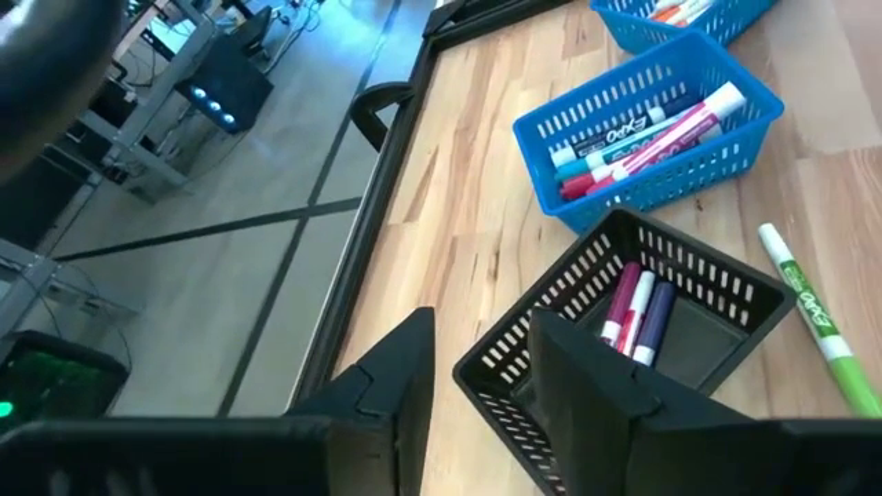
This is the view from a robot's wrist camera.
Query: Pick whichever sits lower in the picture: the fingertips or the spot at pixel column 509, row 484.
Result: the spot at pixel column 509, row 484
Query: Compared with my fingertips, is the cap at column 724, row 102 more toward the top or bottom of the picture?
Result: top
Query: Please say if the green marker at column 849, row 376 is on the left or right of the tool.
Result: right
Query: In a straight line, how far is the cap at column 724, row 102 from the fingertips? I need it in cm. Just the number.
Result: 27
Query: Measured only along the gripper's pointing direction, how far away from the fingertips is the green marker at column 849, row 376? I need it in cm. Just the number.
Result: 9
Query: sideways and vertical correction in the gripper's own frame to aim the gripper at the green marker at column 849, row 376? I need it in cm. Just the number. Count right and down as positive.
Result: (19, 8)
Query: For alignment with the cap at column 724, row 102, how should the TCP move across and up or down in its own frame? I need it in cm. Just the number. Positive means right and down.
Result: (17, -5)
